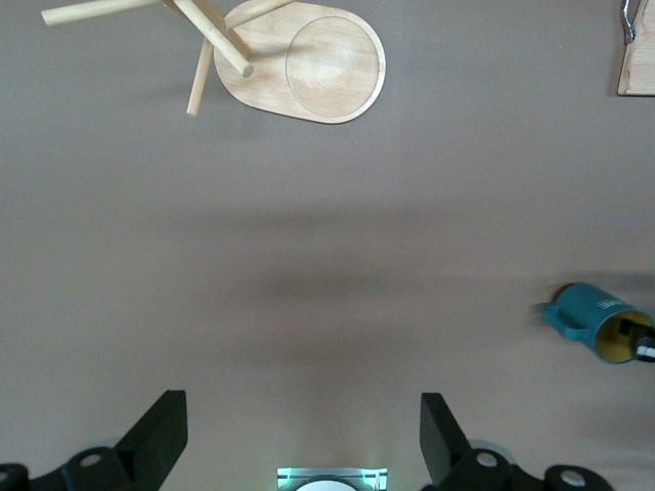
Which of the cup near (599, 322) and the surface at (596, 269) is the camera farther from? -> surface at (596, 269)
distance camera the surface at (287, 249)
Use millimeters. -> 577
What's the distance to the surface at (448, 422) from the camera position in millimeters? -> 124
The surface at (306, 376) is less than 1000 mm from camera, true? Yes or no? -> yes
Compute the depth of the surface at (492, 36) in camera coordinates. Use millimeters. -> 496
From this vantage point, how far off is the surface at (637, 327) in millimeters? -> 491
